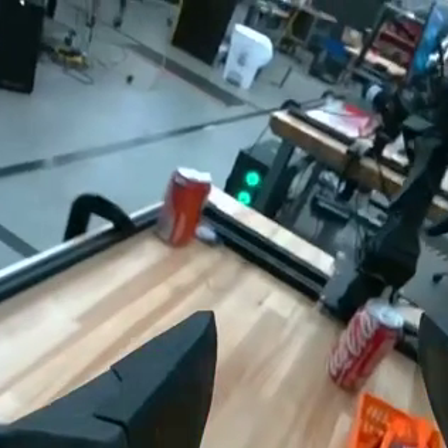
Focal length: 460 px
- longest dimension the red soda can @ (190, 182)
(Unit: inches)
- 5.0 inches, roughly.
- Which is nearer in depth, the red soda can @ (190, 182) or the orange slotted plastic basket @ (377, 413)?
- The orange slotted plastic basket is nearer.
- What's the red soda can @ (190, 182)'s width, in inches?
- 2.5 inches wide.
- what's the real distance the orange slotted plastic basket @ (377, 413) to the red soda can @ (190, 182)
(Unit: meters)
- Around 0.428 meters.
